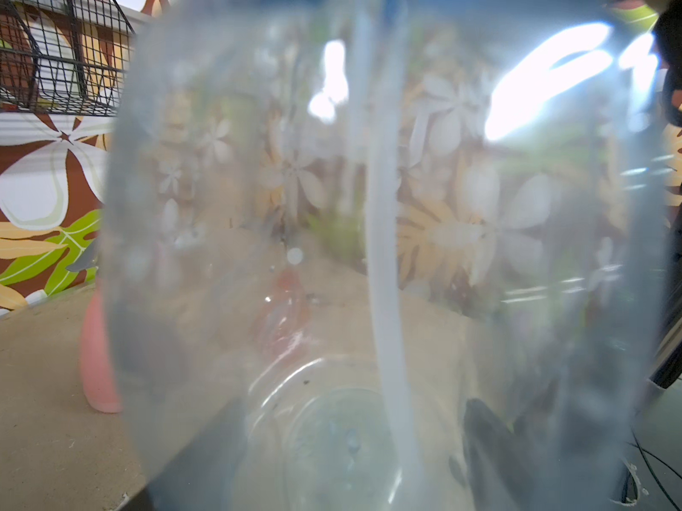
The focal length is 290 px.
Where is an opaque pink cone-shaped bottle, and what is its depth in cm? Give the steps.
Location: (95, 354)
Edges: (86, 310), (105, 413)
Span in the image = √((105 - 86)² + (413 - 310)²) = 105 px
Physical span ≈ 11.5 cm
Depth = focal length × physical span / span in the image = 290 × 11.5 / 105 = 31.8 cm
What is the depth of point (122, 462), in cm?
28.8
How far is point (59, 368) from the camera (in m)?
0.358
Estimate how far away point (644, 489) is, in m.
0.372
